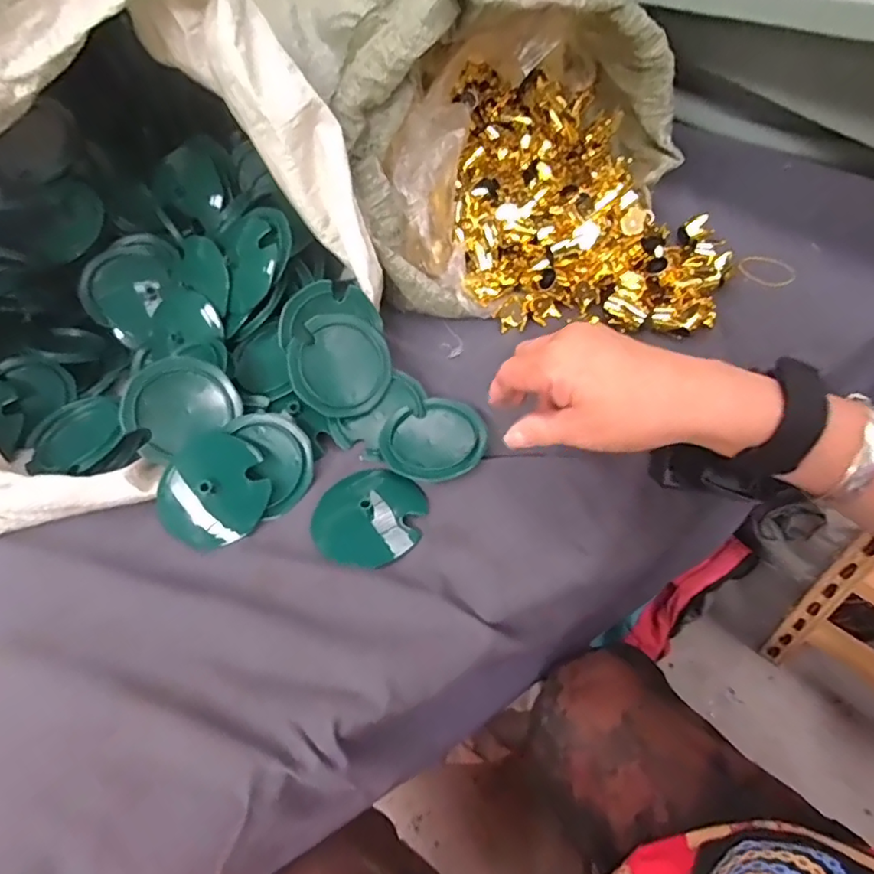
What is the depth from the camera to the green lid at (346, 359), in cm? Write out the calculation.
Edge pixels: (287, 366), (392, 366)
Real size across the view ~ 7.9 cm
Size in pixels = 392 - 287 = 105 px
Focal length ~ 550 px
Depth = focal length * real size / size in pixels = 550 * 7.9 / 105 = 41.4 cm
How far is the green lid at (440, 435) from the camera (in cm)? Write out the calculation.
Edge pixels: (378, 440), (487, 440)
Real size across the view ~ 7.9 cm
Size in pixels = 487 - 378 = 109 px
Depth = focal length * real size / size in pixels = 550 * 7.9 / 109 = 39.9 cm
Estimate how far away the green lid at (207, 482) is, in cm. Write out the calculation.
Edge pixels: (214, 429), (214, 548)
Real size across the view ~ 8.3 cm
Size in pixels = 548 - 429 = 119 px
Depth = focal length * real size / size in pixels = 550 * 8.3 / 119 = 38.4 cm
